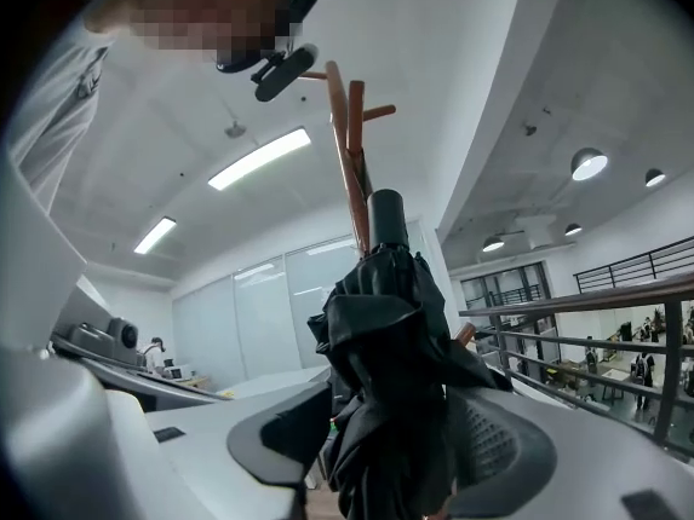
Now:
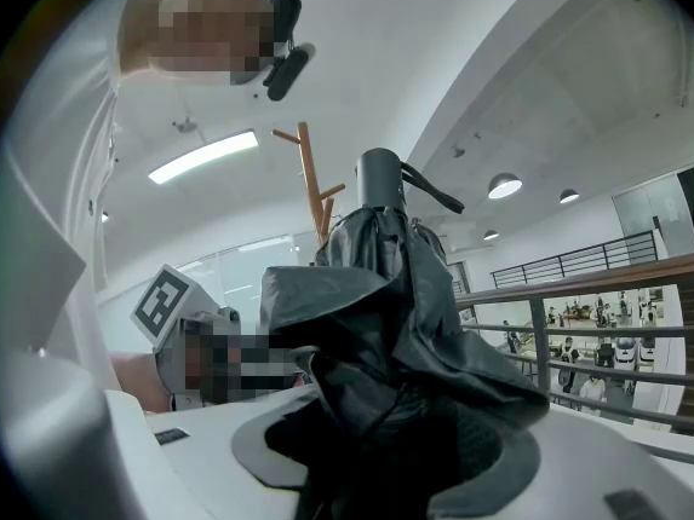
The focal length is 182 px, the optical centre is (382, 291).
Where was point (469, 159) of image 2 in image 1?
[540, 138]
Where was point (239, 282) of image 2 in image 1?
[308, 284]
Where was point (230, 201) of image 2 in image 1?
[294, 205]
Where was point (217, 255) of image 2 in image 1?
[283, 256]
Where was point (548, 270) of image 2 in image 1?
[637, 270]
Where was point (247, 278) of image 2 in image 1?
[315, 281]
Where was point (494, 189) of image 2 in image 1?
[578, 168]
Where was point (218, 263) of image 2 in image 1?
[285, 264]
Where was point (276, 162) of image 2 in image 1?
[334, 161]
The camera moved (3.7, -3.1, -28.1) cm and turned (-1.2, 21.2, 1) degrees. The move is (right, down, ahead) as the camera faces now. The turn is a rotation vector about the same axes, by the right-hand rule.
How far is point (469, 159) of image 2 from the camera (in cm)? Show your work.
In image 1: (540, 138)
Lens distortion: too large to triangulate
Depth by eye ≈ 306.9 cm
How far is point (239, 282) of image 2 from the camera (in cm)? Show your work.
In image 1: (308, 284)
Lens distortion: too large to triangulate
Depth by eye ≈ 242.7 cm
